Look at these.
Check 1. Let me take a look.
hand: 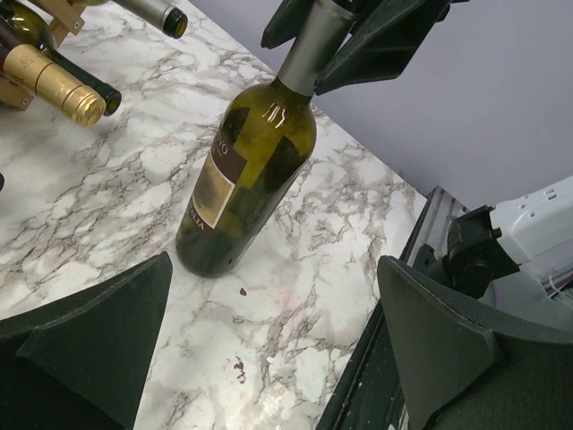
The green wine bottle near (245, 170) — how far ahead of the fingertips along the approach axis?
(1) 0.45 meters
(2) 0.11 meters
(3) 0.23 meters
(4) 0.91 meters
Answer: (2)
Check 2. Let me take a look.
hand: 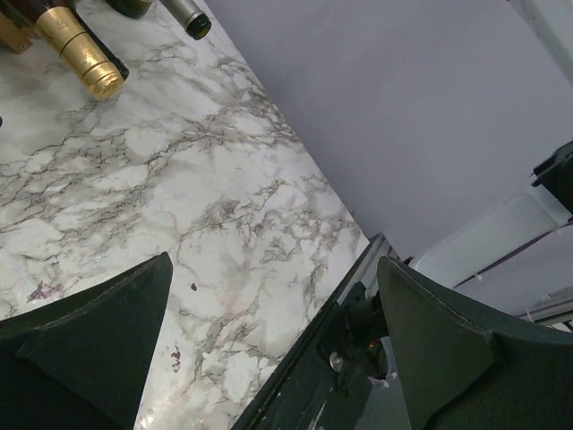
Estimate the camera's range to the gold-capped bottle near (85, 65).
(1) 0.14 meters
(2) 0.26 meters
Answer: (2)
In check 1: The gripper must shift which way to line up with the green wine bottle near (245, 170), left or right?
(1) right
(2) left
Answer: (2)
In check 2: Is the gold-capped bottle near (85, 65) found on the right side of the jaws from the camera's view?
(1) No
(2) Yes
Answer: (1)
